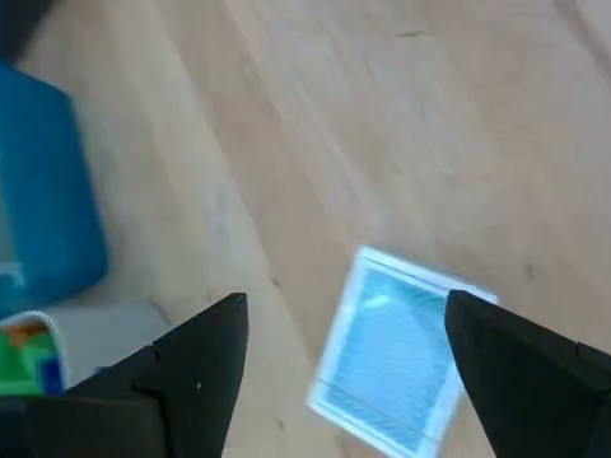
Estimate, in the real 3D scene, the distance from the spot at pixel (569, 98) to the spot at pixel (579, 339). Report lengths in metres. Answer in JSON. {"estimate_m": 0.103}
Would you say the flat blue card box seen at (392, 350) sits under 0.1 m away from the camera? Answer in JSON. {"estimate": false}
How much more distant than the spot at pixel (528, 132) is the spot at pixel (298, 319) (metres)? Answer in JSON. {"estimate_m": 0.055}
